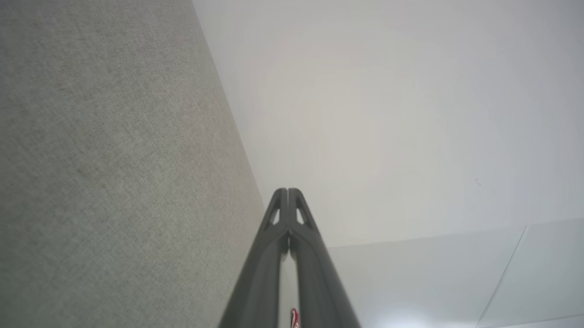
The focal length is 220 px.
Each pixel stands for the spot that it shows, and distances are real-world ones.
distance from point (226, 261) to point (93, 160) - 6.8 inches.
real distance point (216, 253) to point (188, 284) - 1.8 inches.
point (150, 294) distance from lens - 6.2 inches.
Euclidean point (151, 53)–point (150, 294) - 7.7 inches.
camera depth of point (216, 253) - 9.3 inches.
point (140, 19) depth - 7.3 inches.
